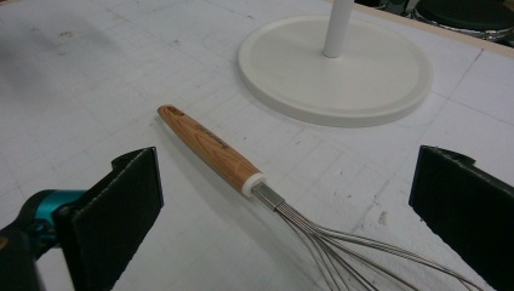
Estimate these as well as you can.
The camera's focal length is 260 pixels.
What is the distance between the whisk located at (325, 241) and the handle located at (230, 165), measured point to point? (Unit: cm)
7.7 cm
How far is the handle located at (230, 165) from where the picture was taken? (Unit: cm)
17.5 cm
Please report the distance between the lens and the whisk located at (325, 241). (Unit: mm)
164 mm
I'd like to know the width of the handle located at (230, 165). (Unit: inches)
0.7 in
